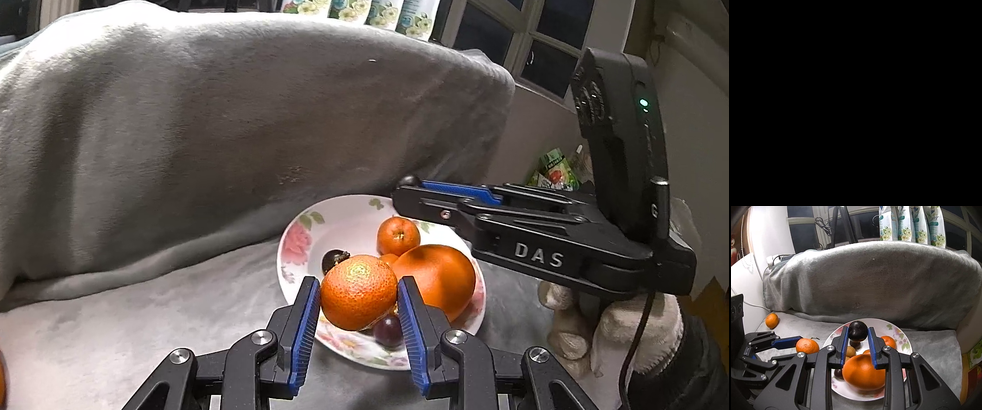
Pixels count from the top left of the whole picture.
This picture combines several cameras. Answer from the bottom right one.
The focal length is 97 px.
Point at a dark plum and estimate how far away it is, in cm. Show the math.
Pixel: (858, 333)
Endpoints: (858, 320), (858, 342)
Span in pixels = 342 − 320 = 22 px
True span ≈ 2.7 cm
Distance = focal length × true span / span in pixels = 97 × 2.7 / 22 = 11.9 cm
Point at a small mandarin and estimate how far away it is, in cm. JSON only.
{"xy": [889, 341], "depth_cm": 16.3}
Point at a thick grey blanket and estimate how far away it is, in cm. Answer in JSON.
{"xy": [872, 281], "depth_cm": 17.2}
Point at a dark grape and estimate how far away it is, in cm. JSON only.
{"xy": [838, 373], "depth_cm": 13.5}
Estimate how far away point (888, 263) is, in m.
0.142
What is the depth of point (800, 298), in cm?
28.6
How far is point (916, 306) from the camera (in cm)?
17.1
